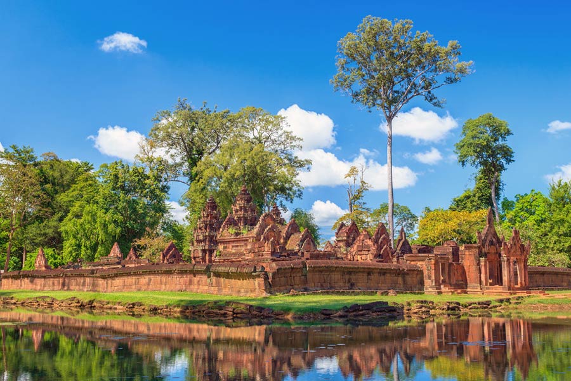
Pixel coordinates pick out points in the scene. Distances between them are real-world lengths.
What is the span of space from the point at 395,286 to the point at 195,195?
32.8 metres

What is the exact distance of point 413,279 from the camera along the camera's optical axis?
27531 millimetres

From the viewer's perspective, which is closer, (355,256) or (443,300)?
(443,300)

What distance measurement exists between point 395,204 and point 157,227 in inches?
1303

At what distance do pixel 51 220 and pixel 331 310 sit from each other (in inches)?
1734

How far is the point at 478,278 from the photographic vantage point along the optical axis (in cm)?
2752

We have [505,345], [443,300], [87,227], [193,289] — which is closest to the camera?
[505,345]

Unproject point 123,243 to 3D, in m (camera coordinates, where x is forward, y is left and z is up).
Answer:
(51.59, 13.92, -4.55)

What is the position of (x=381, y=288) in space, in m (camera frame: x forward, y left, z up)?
(26.12, -4.18, -4.26)

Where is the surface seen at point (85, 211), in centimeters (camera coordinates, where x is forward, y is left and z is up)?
(4922, 1640, -174)

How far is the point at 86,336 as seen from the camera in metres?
14.6

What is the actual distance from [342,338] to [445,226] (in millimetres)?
42871

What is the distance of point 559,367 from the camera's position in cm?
895

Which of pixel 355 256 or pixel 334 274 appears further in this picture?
pixel 355 256

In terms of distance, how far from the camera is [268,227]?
130ft

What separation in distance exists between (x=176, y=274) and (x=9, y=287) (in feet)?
58.0

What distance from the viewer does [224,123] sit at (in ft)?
202

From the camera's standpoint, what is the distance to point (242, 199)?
50.2 metres

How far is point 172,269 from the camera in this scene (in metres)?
26.1

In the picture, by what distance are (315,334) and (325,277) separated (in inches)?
435

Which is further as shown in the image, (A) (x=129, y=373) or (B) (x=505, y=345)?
(B) (x=505, y=345)

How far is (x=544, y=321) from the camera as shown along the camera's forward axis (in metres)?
15.8

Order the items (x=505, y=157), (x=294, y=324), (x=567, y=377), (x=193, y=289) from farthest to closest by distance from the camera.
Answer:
(x=505, y=157) → (x=193, y=289) → (x=294, y=324) → (x=567, y=377)
